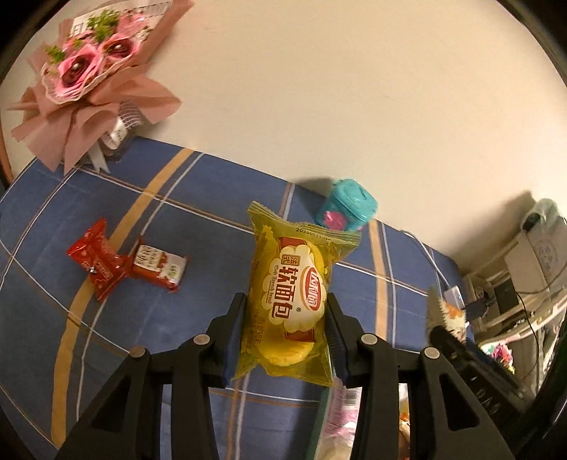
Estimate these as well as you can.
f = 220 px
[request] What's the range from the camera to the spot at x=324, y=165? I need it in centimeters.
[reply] 40.6 cm
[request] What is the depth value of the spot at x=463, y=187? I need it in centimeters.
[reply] 36.7 cm
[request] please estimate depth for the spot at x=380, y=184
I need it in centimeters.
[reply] 41.6 cm
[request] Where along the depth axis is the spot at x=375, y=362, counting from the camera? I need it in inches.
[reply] 2.4 in
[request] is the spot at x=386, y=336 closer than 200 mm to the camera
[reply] No
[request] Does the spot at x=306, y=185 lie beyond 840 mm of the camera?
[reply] No
